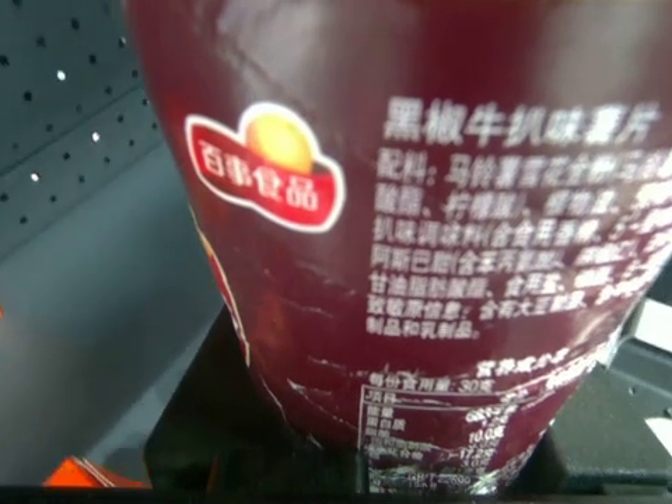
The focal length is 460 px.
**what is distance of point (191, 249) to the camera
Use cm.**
33

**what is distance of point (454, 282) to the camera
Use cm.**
4

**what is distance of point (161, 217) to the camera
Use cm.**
35

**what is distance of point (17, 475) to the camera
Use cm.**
25

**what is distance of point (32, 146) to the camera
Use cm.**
31

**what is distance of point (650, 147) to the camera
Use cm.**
3

